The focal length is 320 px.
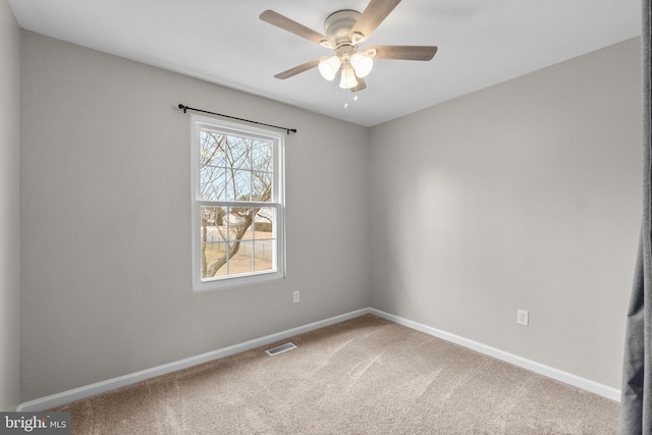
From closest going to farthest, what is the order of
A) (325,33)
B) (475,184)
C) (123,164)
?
(325,33) → (123,164) → (475,184)

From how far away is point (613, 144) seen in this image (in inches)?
88.8

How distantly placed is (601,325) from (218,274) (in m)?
3.12

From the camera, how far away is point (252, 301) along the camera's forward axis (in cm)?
314

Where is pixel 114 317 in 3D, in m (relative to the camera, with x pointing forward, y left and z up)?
(2.39, 1.59, -0.75)

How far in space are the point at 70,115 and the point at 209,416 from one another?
2271 mm

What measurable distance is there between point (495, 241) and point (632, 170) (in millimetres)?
1068

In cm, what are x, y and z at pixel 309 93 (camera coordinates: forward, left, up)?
(312, 17, 122)

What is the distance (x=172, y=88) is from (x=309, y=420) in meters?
2.74

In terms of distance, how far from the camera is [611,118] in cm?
226

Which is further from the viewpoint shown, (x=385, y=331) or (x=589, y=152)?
(x=385, y=331)

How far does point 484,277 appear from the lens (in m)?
3.00

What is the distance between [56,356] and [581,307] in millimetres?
3802

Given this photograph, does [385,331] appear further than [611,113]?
Yes

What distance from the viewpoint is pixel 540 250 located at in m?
2.63

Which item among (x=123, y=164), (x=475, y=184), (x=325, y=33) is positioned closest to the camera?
(x=325, y=33)

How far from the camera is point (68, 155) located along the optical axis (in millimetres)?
2221

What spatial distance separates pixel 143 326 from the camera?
2514 millimetres

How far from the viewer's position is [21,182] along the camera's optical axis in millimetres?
2062

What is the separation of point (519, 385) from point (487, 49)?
8.32 ft

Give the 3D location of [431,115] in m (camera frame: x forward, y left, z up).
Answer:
(3.44, -1.14, 1.10)

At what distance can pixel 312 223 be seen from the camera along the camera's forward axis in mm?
3613

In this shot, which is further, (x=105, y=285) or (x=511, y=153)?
(x=511, y=153)
